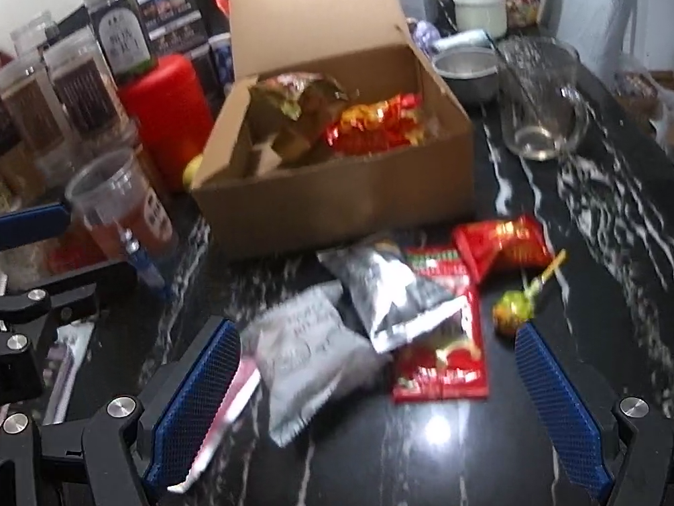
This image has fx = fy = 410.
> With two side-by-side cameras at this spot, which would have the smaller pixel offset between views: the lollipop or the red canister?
The red canister
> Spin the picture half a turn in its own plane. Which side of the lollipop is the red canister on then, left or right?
Right
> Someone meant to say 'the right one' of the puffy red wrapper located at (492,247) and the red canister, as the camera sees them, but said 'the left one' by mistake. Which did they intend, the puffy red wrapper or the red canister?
The puffy red wrapper
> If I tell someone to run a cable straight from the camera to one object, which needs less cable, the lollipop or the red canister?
The lollipop
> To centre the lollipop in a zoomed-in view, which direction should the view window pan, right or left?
Right
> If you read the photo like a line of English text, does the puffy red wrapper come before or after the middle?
After
